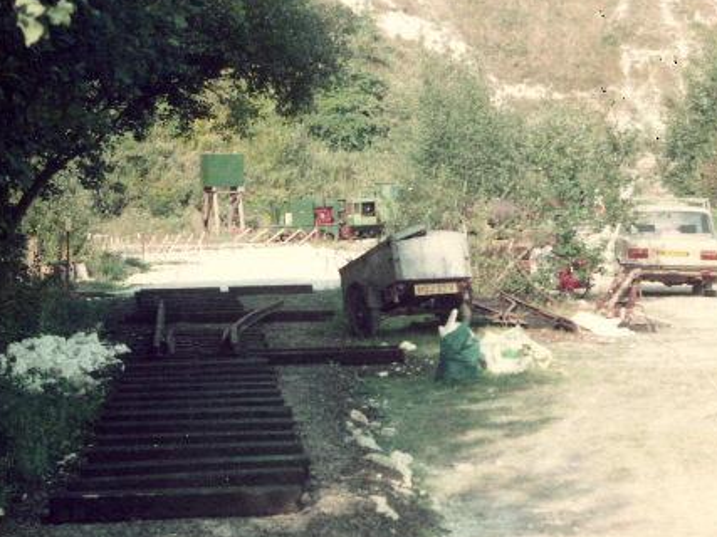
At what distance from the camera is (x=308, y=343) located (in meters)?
16.6

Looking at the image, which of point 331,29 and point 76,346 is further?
point 331,29

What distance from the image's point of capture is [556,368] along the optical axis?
46.3ft

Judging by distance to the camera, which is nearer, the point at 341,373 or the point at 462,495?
the point at 462,495

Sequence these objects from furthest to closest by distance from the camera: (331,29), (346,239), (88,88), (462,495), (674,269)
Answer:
(346,239) → (674,269) → (331,29) → (88,88) → (462,495)

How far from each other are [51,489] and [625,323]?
11.2m

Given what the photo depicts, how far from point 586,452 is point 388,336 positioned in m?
7.21

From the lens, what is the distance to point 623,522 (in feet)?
25.3

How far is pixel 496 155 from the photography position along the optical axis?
23.2 meters

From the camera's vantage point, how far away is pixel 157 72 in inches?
501

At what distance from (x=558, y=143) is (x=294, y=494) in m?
12.4

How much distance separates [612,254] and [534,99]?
55596 millimetres

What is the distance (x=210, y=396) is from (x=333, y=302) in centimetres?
1035

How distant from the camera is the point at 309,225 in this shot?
149 ft

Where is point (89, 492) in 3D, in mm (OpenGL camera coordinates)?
(-1910, -1594, -7879)

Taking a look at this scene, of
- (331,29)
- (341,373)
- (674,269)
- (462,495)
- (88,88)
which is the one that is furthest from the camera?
(674,269)

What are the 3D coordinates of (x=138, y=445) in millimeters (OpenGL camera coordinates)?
(-1857, -1495, -9371)

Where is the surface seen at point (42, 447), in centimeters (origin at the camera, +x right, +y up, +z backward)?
(-262, -148, -918)

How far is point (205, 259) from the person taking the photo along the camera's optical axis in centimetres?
3837

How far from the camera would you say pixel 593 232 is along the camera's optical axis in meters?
19.1

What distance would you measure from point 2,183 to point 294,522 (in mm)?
3046

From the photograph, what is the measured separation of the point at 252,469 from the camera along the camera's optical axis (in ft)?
27.6

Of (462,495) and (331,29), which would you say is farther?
(331,29)
